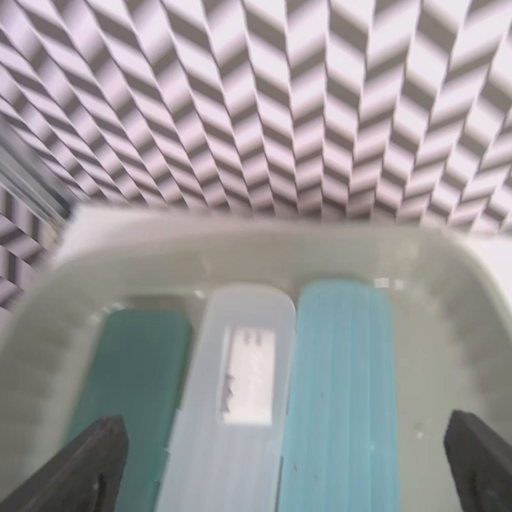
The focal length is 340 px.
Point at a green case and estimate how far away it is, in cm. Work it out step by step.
Pixel: (137, 370)
Endpoints: (79, 397), (173, 418)
Size in the image = √((173 − 79)² + (418 − 397)²) = 96 px
Real size ≈ 7.8 cm
Depth = focal length × real size ÷ size in the image = 340 × 7.8 ÷ 96 = 27.6 cm
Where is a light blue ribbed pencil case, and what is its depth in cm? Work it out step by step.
Pixel: (342, 420)
Endpoints: (290, 395), (395, 395)
Size in the image = 395 − 290 = 105 px
Real size ≈ 7.9 cm
Depth = focal length × real size ÷ size in the image = 340 × 7.9 ÷ 105 = 25.6 cm
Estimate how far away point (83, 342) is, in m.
0.304
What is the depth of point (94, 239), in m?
0.368
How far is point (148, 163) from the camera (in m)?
0.330
